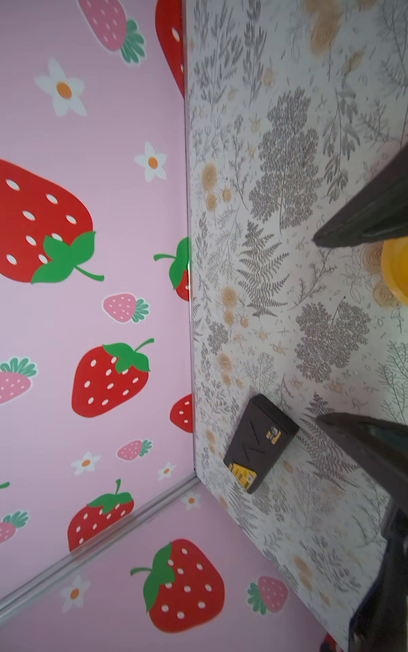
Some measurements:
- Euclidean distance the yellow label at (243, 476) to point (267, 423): 7.5 in
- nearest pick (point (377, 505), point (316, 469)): Point (377, 505)
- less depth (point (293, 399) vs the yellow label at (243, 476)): Point (293, 399)
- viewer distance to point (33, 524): 21.0 in
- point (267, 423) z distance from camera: 16.1 in
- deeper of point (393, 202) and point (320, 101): Point (320, 101)
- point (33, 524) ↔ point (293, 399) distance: 24.9 in
